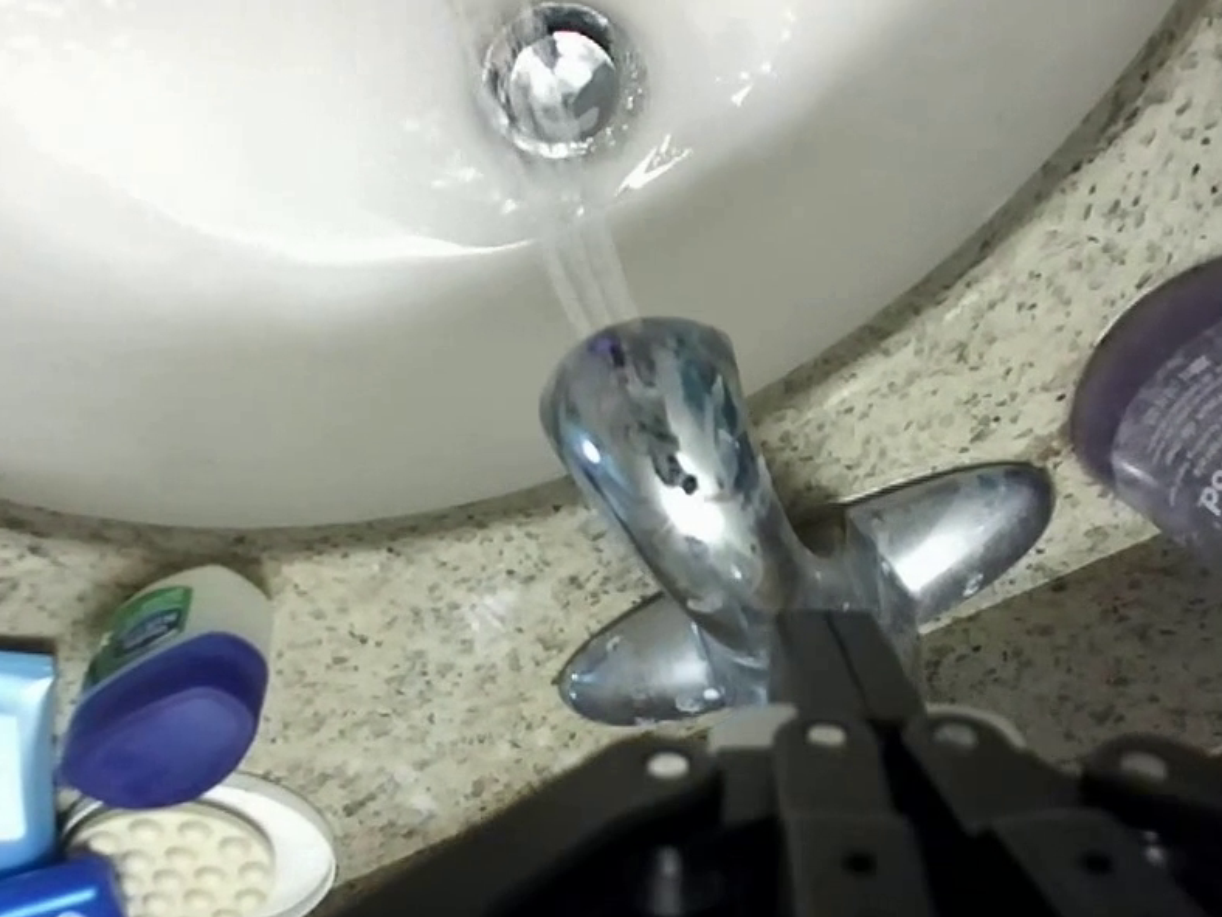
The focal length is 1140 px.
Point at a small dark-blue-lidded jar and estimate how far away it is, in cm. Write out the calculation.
Pixel: (168, 683)
Edge pixels: (135, 809), (216, 566)
Size in the image = √((216 − 135)² + (809 − 566)²) = 256 px
Actual size ≈ 6.5 cm
Depth = focal length × actual size / size in the image = 1140 × 6.5 / 256 = 28.9 cm
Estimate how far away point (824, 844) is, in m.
0.10
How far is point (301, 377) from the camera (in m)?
0.33
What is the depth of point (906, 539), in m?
0.33
